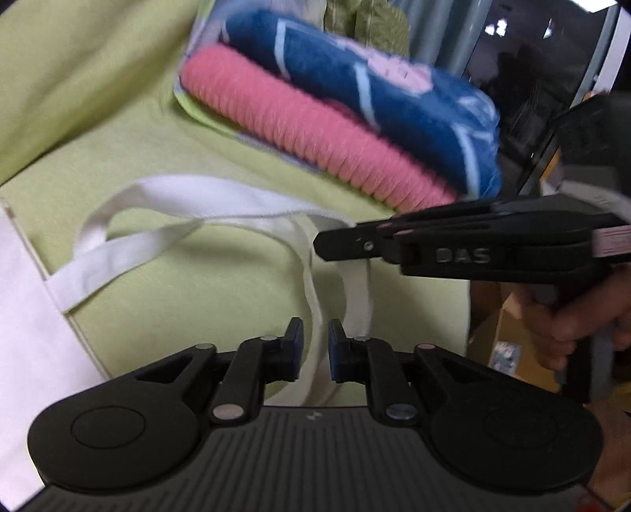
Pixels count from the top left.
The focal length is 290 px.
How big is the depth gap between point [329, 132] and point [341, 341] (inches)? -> 9.8
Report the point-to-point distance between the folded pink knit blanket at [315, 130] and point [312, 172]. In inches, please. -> 2.6
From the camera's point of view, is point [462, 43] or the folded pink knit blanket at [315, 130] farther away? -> point [462, 43]
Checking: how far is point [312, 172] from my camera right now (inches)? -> 16.0
